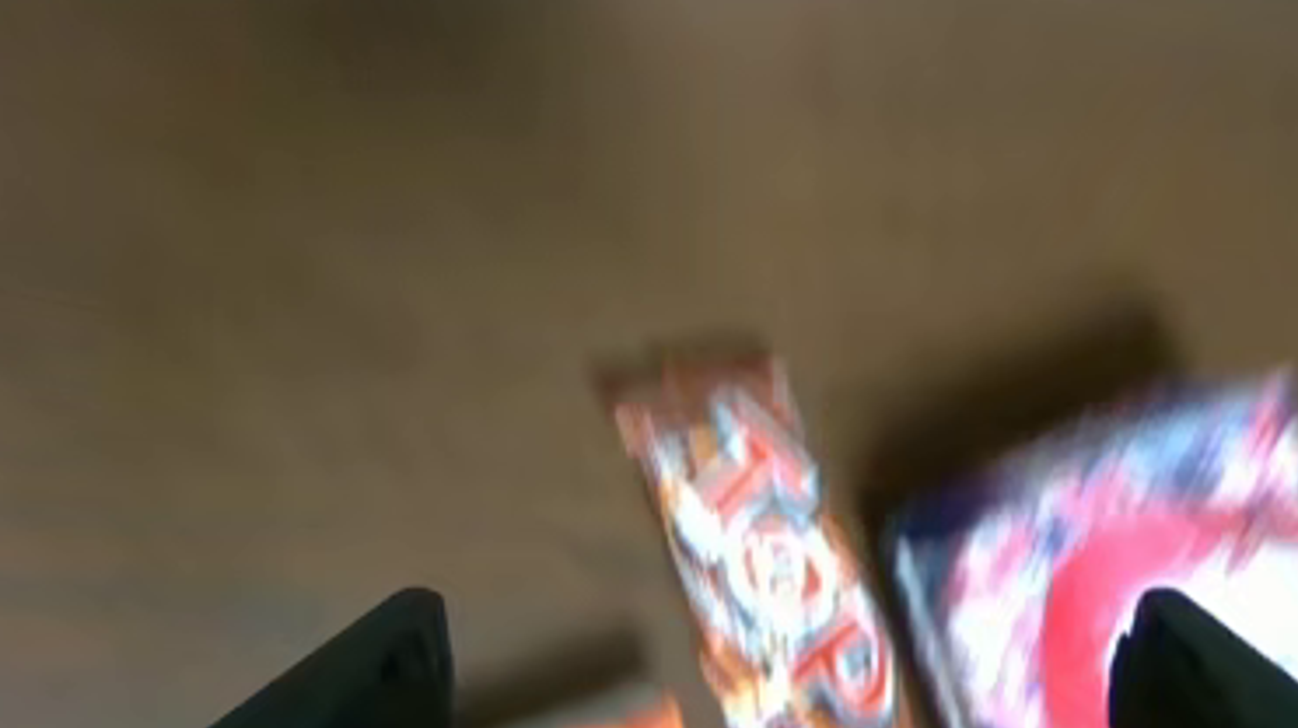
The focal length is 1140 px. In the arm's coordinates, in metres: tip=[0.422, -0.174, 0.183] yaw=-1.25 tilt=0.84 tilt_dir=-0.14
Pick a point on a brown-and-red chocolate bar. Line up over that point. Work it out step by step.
Brown-and-red chocolate bar: pixel (799, 656)
Where the gripper would land: (397, 596)
Error right in the picture ≈ 0.094 m
Error up in the picture ≈ -0.013 m
Picture right, in the arm's axes = (cos(yaw), sin(yaw)) = (cos(-1.25), sin(-1.25)) = (0.315, -0.949)
Picture up, in the arm's axes = (-sin(yaw), cos(yaw)) = (0.949, 0.315)
Move = error right * picture right + error up * picture up = 0.094 * (0.315, -0.949) + (-0.013) * (0.949, 0.315) = (0.017, -0.093) m
Goal = tip + move = (0.422, -0.174) + (0.017, -0.093) = (0.439, -0.267) m
Length of the move = sqrt(0.017^2 + (-0.093)^2) = 0.095 m
Lined up before the move (within 0.02 m)? 0.095 >= 0.02, so no
